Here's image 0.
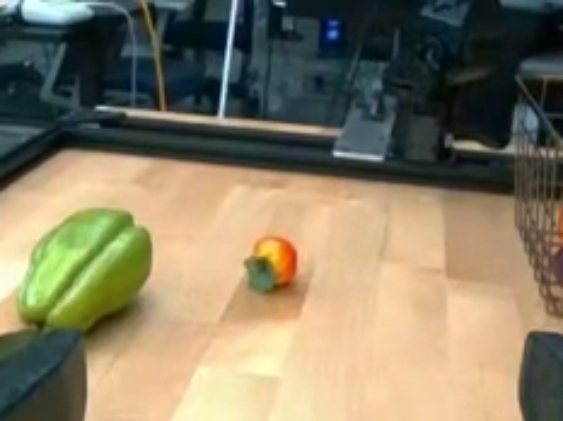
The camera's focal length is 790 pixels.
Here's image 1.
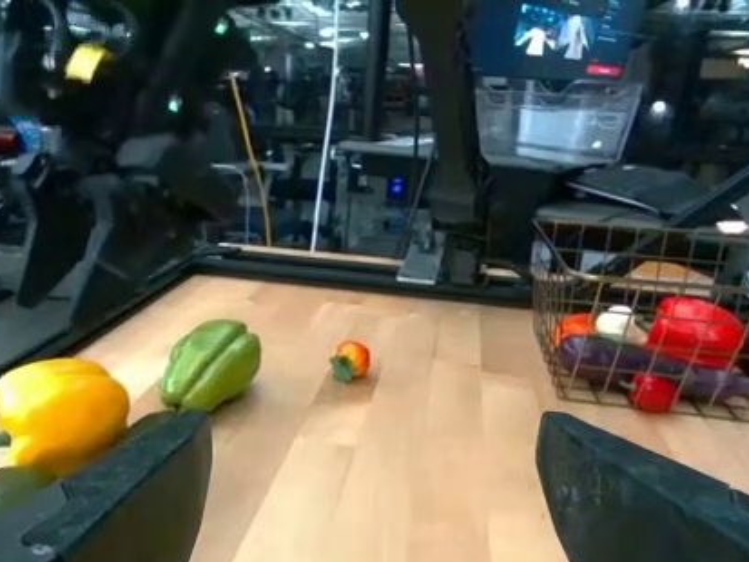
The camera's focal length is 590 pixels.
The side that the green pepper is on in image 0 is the left.
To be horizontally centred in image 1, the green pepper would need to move right.
